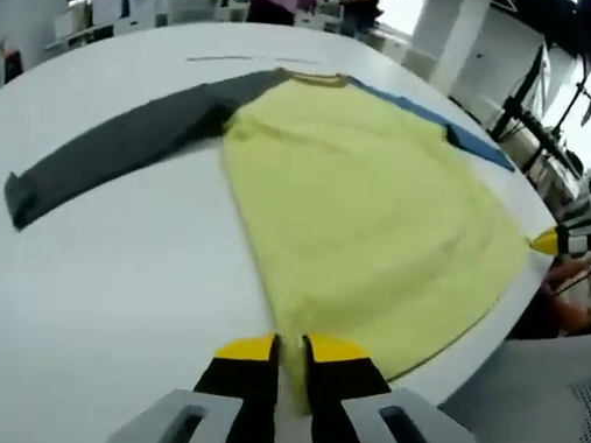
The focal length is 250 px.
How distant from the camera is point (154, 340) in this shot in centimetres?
10.8

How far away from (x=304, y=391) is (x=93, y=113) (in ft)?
1.234

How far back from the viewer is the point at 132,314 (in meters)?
0.113

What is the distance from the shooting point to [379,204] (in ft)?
0.677

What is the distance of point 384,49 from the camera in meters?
2.258

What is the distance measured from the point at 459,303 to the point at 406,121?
28.5 cm

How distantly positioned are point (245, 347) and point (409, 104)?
0.491 meters

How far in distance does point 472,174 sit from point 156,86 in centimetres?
48.8

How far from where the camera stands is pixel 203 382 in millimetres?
63

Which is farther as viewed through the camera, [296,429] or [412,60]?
[412,60]

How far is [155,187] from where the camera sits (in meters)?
0.171

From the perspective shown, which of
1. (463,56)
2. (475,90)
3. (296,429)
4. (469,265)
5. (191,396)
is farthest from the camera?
(475,90)

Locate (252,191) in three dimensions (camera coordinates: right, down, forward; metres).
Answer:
(-0.033, -0.023, 0.185)

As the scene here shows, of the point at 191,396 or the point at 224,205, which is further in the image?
the point at 224,205

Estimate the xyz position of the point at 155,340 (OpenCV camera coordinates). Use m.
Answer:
(-0.076, 0.065, 0.108)

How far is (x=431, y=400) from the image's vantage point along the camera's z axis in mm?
113

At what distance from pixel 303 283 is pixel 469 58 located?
17.595 feet

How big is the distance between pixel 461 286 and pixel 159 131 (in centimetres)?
31.5

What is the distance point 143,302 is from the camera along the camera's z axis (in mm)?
119

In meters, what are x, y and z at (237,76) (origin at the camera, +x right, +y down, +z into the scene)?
(-0.089, -0.227, 0.331)

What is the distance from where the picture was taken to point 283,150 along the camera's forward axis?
0.221 metres

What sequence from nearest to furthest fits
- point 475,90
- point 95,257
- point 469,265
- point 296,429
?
1. point 296,429
2. point 95,257
3. point 469,265
4. point 475,90

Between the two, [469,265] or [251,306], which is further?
[469,265]
